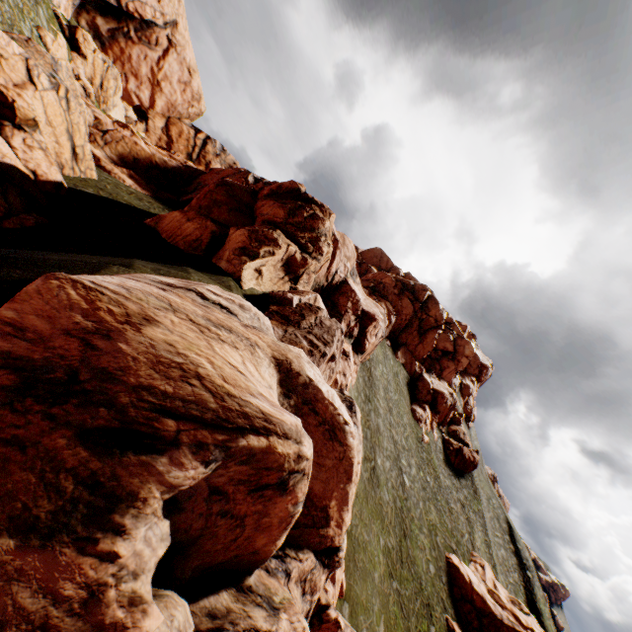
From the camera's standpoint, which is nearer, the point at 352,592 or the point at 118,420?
the point at 118,420

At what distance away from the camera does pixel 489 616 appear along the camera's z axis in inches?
1307

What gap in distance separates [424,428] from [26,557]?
5412cm

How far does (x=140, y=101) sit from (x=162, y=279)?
67357 millimetres

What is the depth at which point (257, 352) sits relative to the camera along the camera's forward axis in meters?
6.61

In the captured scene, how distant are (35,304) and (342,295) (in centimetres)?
2536

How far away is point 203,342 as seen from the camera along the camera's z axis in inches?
218

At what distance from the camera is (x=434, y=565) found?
3459 centimetres

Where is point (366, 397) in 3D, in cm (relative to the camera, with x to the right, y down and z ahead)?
(572, 916, 3553)

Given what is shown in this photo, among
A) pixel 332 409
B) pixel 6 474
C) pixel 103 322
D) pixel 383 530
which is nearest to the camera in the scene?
pixel 6 474

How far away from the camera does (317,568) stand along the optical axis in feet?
22.0

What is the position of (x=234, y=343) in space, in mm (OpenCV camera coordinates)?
(-1616, 539, 6270)

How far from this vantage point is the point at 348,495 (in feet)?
24.1

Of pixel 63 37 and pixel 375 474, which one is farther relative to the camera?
pixel 63 37

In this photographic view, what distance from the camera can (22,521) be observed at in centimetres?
297

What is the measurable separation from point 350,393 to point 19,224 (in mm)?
26037

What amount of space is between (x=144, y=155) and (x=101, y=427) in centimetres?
4279

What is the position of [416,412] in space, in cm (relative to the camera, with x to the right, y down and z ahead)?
(1589, 1526, 5009)

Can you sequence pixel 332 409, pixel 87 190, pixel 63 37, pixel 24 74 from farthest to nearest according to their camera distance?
pixel 63 37 > pixel 87 190 > pixel 24 74 > pixel 332 409

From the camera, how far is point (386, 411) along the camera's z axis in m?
40.0

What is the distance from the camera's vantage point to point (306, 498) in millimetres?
6883

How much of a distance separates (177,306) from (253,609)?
529 centimetres

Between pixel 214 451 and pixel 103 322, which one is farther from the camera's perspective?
pixel 103 322
